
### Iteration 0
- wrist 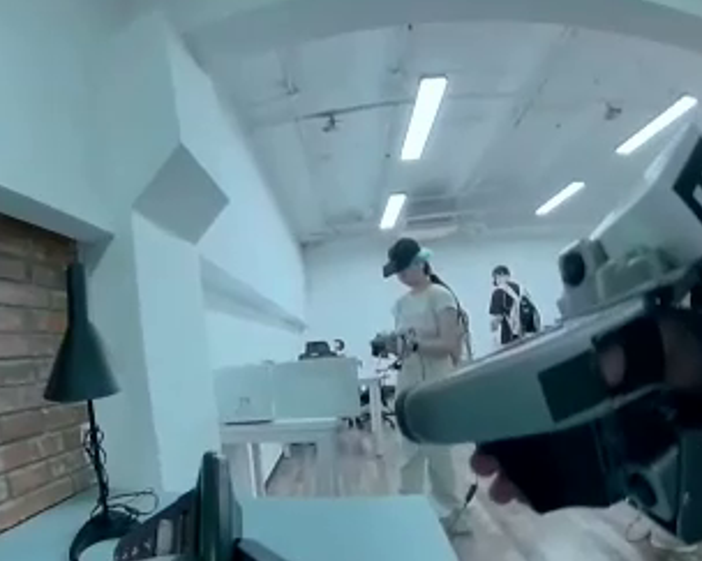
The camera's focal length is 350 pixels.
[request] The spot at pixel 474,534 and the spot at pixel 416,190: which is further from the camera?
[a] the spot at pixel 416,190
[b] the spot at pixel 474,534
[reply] [a] the spot at pixel 416,190
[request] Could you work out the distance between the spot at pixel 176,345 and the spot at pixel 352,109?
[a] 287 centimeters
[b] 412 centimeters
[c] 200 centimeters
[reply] [a] 287 centimeters
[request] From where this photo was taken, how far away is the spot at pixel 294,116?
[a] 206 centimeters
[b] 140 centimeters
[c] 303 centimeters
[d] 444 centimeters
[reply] [c] 303 centimeters

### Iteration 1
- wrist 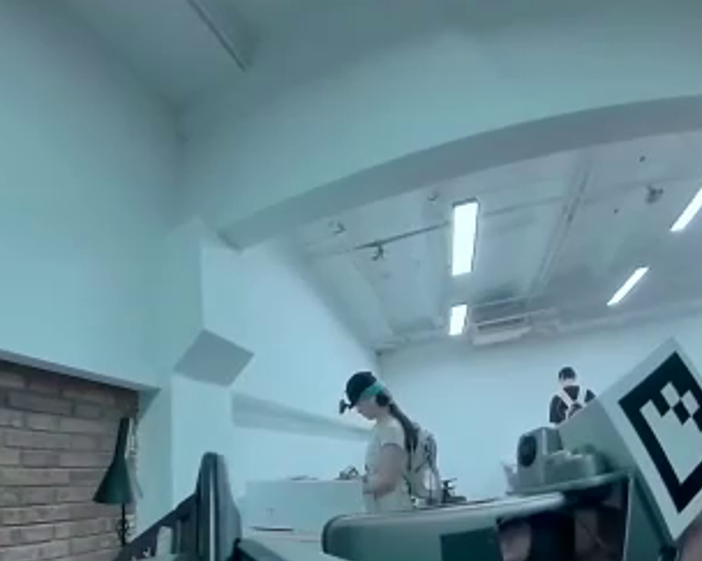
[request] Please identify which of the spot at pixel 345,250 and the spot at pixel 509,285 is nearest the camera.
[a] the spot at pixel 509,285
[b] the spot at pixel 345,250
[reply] [b] the spot at pixel 345,250
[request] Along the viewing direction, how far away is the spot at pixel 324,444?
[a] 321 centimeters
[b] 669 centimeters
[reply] [a] 321 centimeters
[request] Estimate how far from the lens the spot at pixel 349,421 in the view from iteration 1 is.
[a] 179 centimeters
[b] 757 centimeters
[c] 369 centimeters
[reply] [c] 369 centimeters
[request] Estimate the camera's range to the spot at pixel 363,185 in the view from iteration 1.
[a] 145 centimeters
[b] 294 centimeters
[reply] [a] 145 centimeters
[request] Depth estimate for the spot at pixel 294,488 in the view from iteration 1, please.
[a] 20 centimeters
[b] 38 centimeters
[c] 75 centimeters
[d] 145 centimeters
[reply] [d] 145 centimeters
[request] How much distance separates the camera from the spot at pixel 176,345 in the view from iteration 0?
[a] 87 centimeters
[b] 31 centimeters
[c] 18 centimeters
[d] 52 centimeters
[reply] [a] 87 centimeters
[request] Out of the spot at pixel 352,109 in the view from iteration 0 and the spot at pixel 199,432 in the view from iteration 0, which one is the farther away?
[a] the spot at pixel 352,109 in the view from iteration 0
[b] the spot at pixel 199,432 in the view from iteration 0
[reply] [a] the spot at pixel 352,109 in the view from iteration 0
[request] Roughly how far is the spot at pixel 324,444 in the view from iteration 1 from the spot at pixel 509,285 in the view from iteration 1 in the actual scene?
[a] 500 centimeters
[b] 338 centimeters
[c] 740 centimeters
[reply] [b] 338 centimeters
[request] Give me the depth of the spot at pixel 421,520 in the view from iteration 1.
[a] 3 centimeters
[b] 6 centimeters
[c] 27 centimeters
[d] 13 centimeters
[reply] [d] 13 centimeters
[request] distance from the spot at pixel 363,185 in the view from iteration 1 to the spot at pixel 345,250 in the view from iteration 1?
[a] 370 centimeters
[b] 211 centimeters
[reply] [b] 211 centimeters
